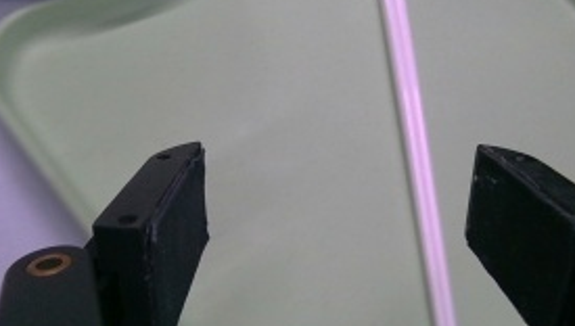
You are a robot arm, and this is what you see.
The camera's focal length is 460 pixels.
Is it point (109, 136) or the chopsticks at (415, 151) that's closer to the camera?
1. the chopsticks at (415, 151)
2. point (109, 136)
2
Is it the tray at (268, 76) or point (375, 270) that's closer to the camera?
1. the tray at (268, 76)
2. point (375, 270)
2
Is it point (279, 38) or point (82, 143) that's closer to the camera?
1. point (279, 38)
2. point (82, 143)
2
